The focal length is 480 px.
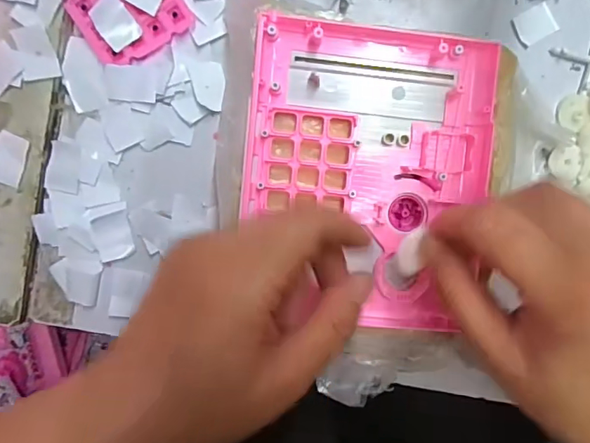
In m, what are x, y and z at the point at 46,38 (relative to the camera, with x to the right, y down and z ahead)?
(-0.141, -0.105, 0.287)

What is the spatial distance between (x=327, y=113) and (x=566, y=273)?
0.152 meters

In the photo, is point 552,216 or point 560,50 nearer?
point 552,216

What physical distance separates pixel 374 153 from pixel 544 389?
149 mm

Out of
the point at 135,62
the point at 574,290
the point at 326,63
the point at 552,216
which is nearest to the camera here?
the point at 574,290

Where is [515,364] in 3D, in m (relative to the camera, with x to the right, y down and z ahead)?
(0.086, 0.056, 0.179)

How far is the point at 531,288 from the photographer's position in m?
0.160

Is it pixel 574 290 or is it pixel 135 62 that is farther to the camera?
pixel 135 62

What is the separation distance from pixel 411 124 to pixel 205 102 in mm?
123

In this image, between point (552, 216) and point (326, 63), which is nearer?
point (552, 216)

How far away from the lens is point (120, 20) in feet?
0.928

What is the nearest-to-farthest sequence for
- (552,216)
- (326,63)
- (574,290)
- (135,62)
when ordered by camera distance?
(574,290) → (552,216) → (326,63) → (135,62)

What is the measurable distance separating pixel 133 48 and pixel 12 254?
144 millimetres

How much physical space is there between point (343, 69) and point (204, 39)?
0.290ft

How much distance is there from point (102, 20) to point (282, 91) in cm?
11.2

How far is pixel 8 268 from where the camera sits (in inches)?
12.09

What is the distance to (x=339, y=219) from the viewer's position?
0.196m

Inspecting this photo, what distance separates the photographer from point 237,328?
176mm

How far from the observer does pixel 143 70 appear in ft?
0.954

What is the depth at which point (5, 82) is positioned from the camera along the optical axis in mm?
295

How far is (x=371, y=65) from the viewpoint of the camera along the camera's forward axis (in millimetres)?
265

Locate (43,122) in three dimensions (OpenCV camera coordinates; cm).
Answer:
(-14.7, -5.9, 29.8)

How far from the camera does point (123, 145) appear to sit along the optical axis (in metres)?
0.302
